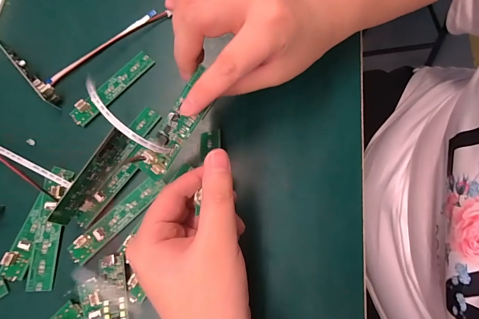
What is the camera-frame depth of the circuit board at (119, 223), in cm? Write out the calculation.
Opposite edges: (71, 259), (161, 180)
True size across the line of sight ≈ 9.2 cm
Size in the image = √((161 - 71)² + (259 - 180)²) = 120 px
Focal length ≈ 300 px
Distance from the camera = focal length · true size / size in the image = 300 · 9.2 / 120 = 23.0 cm
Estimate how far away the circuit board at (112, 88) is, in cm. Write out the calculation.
Opposite edges: (73, 120), (147, 54)
True size across the line of sight ≈ 8.7 cm
Size in the image = √((147 - 73)² + (120 - 54)²) = 99 px
Distance from the camera = focal length · true size / size in the image = 300 · 8.7 / 99 = 26.4 cm
